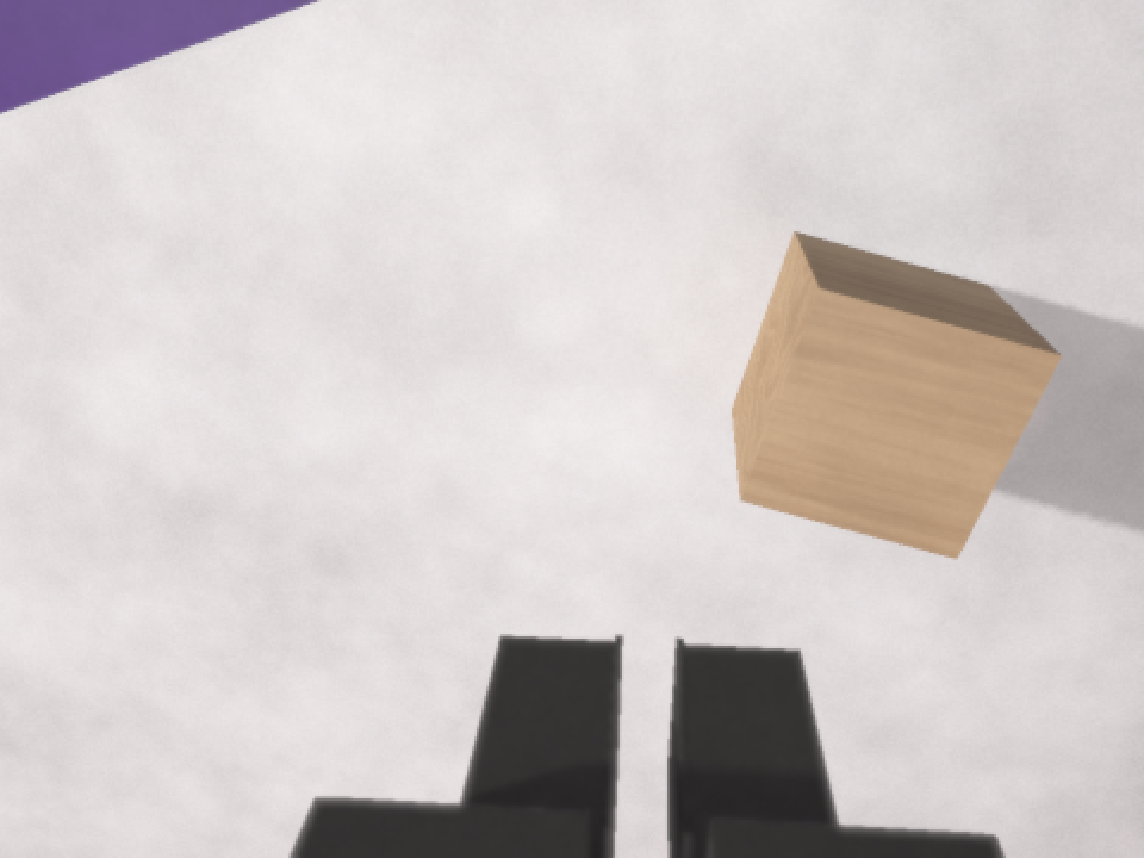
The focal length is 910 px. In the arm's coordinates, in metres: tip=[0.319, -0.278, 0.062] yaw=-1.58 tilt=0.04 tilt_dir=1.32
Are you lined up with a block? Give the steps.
Block: at (885, 396)
Where the gripper would land: (671, 324)
Gap right in the image ≈ 0.045 m
Gap up in the image ≈ 0.003 m
Image right, in the arm's axes = (cos(yaw), sin(yaw)) = (cos(-1.58), sin(-1.58)) = (-0.009, -1.000)
Image up, in the arm's axes = (-sin(yaw), cos(yaw)) = (1.000, -0.009)
Move = gap right × image right + gap up × image up = 0.045 × (-0.009, -1.000) + 0.003 × (1.000, -0.009) = (0.003, -0.045) m
Goal = tip + move = (0.319, -0.278) + (0.003, -0.045) = (0.322, -0.323) m
Distance to move = √(0.003² + (-0.045)²) = 0.045 m
Lined up (within 0.02 m)? 0.045 ≥ 0.02, so no
